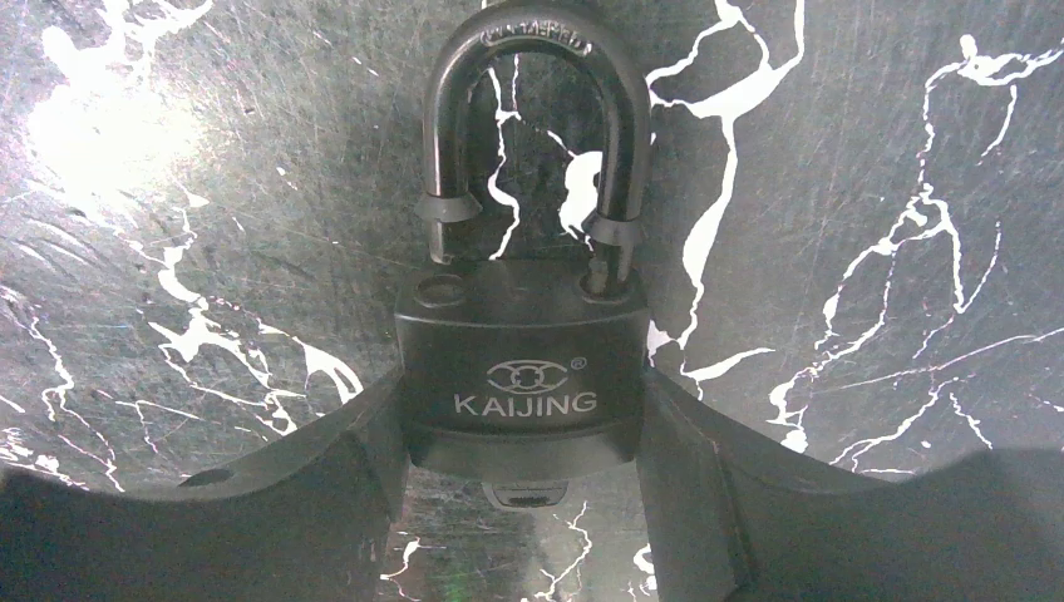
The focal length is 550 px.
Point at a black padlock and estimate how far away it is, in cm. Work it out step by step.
Location: (522, 331)
Edges: (430, 241), (635, 242)
Size in pixels = √((635 − 430)² + (242 − 241)²) = 205 px
Real size ≈ 4.3 cm
Distance from the camera = focal length × real size / size in pixels = 550 × 4.3 / 205 = 11.5 cm
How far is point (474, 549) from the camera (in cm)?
22.2
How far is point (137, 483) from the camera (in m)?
0.20
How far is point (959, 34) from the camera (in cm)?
9.3
